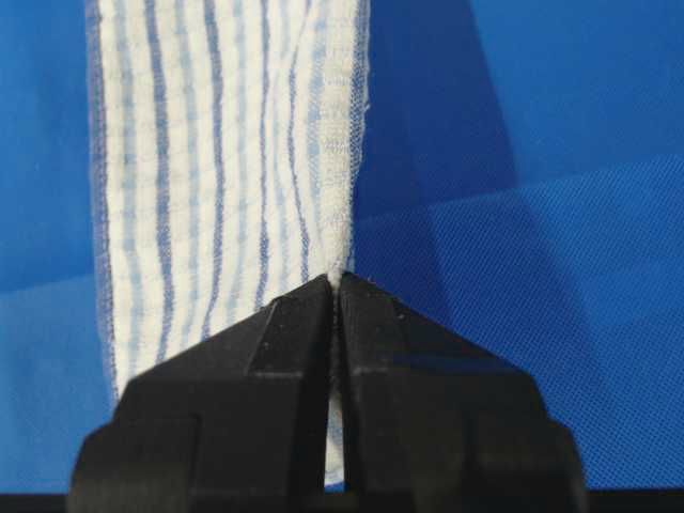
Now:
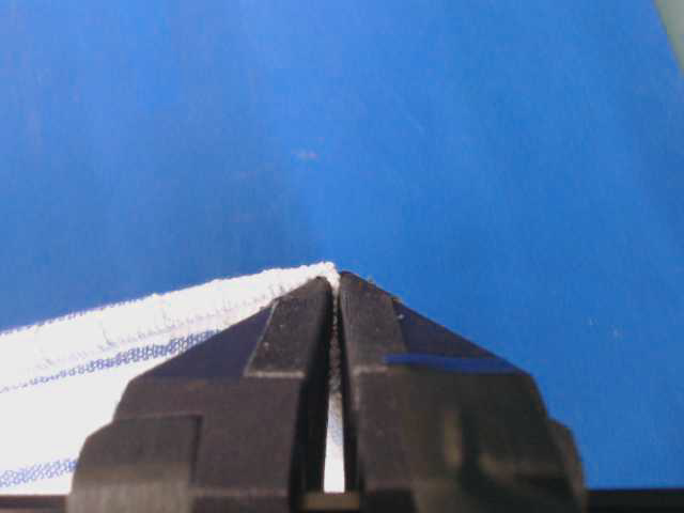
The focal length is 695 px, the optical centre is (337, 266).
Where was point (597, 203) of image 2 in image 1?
out of view
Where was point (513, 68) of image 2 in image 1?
out of view
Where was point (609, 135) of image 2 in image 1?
out of view
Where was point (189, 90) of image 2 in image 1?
out of view
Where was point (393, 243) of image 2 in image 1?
out of view
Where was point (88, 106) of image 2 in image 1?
out of view
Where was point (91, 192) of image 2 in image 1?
out of view
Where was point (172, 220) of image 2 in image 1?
out of view
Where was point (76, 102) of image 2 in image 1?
out of view
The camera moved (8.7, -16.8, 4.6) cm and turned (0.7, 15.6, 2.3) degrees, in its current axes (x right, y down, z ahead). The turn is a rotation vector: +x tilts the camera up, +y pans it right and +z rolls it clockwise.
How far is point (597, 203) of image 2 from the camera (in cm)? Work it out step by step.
Same point in image 1: out of view, so can't triangulate
Depth ≈ 28.5 cm
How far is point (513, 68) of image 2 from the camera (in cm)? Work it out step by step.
Same point in image 1: out of view, so can't triangulate
Depth ≈ 30.0 cm
